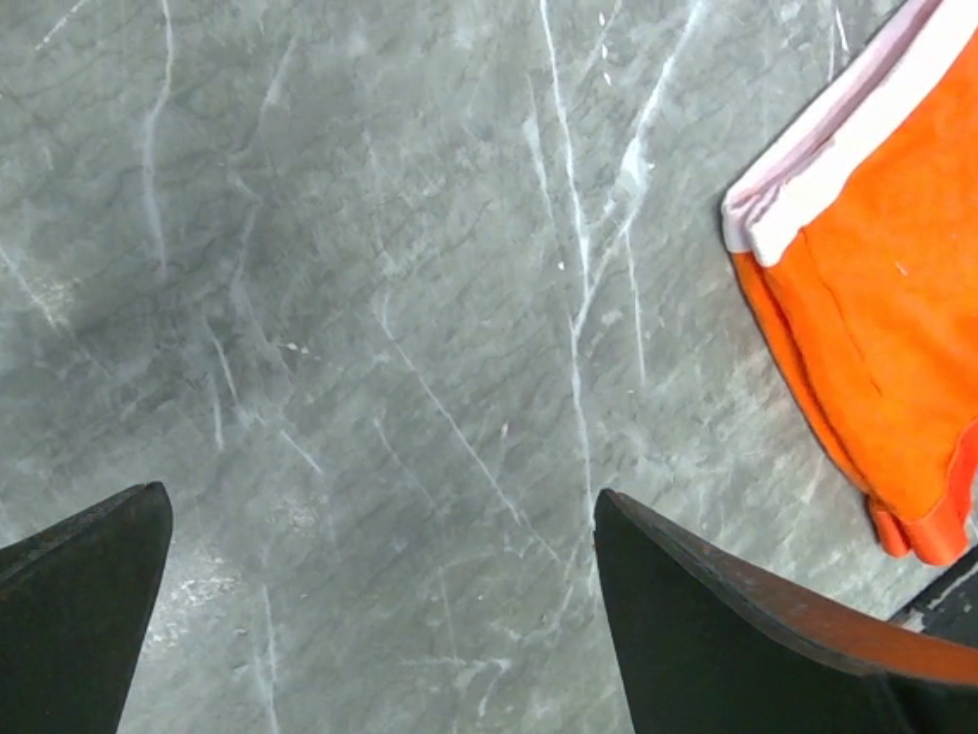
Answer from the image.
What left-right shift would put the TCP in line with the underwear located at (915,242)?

0.215 m to the right

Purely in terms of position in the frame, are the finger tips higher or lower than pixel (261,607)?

Higher

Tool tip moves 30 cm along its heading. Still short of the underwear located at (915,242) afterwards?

No

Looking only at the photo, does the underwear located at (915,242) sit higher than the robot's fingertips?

Yes

